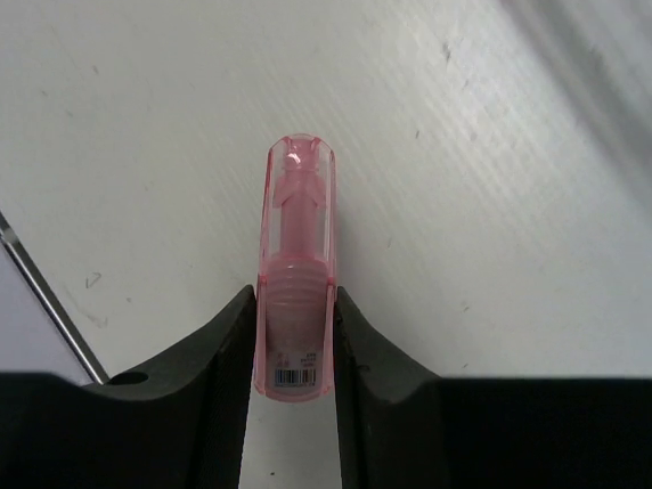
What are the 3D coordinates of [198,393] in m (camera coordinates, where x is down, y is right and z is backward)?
(0.023, -0.020, -0.068)

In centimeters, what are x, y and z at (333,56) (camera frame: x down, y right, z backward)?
(-8.7, 0.3, -20.7)

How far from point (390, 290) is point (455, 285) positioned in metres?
0.030

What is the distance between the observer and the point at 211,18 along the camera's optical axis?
21.6cm

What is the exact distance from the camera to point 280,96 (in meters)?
0.214

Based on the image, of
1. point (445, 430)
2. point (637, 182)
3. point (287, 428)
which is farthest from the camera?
point (287, 428)

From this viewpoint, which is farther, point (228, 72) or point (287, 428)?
point (287, 428)

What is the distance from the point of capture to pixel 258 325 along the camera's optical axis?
0.446 feet

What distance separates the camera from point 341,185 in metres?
0.215

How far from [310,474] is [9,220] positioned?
0.226m

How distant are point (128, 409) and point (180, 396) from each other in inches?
0.71

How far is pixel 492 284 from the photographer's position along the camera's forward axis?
0.680 ft

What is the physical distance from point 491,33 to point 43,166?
0.241 m

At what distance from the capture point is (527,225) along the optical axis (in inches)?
7.91

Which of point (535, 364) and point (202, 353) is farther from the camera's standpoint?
point (535, 364)

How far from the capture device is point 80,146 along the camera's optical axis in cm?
23.9

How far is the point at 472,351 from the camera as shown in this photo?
0.701ft

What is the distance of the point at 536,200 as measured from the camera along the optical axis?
0.199m

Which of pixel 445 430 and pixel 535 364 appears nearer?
pixel 445 430

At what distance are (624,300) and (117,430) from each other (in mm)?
215

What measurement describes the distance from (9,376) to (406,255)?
0.626 ft

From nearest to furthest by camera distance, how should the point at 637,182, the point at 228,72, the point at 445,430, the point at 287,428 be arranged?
the point at 445,430 < the point at 637,182 < the point at 228,72 < the point at 287,428

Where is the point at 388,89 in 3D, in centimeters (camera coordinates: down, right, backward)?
(-7.1, 2.8, -20.5)
